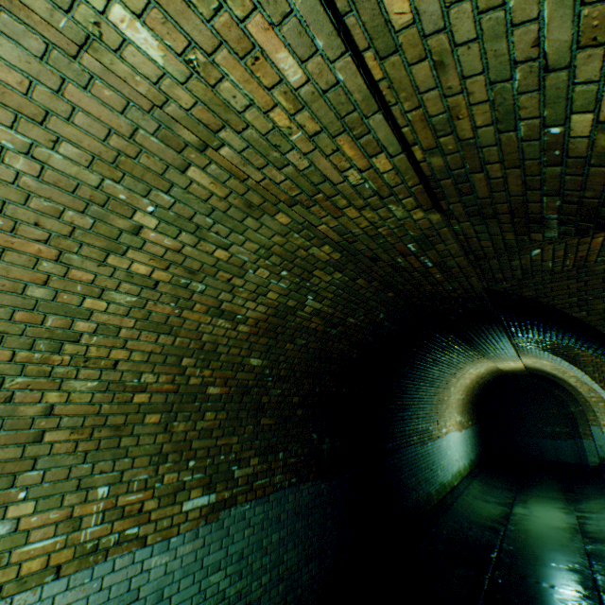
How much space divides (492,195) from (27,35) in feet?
8.30

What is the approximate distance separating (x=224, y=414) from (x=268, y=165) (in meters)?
2.71

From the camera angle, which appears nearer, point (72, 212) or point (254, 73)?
point (254, 73)

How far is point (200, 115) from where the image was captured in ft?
4.69

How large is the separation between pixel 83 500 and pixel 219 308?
1802 mm

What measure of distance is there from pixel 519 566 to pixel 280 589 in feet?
20.6

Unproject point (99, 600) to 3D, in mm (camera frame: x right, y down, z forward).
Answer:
(-1554, 2286, 2318)

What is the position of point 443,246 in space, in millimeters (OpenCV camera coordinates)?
(1237, -492, 2648)

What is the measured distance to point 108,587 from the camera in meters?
2.37

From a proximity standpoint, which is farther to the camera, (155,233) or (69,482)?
(69,482)

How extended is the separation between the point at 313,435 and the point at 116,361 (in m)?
3.22

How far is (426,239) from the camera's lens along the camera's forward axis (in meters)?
2.54

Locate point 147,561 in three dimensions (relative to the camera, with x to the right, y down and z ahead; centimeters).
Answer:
(-134, 224, 262)

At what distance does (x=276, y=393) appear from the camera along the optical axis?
398cm

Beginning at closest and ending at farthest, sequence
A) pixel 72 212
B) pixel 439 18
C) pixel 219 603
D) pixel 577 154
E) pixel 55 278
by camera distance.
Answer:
pixel 439 18
pixel 577 154
pixel 72 212
pixel 55 278
pixel 219 603

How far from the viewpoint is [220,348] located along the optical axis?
3.11m

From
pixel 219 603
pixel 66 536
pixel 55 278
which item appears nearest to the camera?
pixel 55 278

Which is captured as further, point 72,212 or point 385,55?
point 72,212

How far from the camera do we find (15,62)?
4.06 feet

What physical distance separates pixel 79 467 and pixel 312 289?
252 centimetres

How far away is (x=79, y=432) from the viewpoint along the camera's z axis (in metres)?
2.33

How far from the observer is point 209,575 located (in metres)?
3.04

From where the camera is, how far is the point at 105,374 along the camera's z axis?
2402 millimetres
